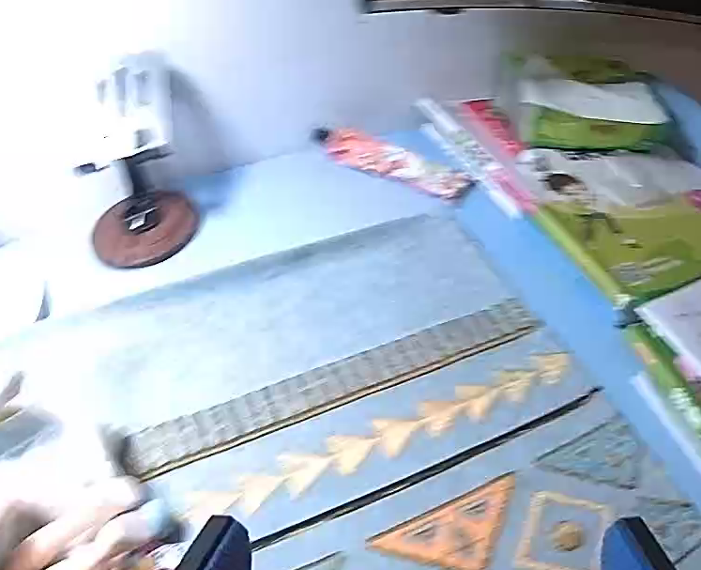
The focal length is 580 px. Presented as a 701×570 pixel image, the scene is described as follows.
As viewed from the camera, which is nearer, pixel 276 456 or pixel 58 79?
pixel 276 456

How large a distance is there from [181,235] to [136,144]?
0.256ft

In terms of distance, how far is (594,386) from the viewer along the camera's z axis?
12.59 inches

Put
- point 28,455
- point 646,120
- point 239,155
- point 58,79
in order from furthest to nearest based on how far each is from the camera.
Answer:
point 239,155, point 646,120, point 58,79, point 28,455

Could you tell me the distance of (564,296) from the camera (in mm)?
374

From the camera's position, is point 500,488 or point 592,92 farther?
point 592,92

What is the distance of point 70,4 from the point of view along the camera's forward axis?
13.68 inches

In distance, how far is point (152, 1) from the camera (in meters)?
0.374

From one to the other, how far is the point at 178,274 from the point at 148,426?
128 millimetres

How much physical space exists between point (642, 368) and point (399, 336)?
156mm

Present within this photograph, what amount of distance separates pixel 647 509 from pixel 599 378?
3.52 inches

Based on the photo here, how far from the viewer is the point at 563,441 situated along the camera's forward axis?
293 mm

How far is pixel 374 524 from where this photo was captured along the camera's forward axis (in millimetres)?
264

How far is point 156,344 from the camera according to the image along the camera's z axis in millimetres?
344

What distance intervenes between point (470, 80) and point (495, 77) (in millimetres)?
27

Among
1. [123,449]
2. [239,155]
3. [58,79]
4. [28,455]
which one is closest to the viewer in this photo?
[28,455]

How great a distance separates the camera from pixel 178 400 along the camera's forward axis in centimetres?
31.9

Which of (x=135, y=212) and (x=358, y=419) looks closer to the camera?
(x=358, y=419)

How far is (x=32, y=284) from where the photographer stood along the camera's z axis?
1.231ft

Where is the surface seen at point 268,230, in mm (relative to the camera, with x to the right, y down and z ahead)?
(-62, -42, 434)

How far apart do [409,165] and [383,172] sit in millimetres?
23

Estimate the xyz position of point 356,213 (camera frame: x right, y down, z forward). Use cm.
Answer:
(0.4, -5.5, 44.6)

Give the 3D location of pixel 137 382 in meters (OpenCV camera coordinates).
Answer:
(-0.128, 0.054, 0.325)
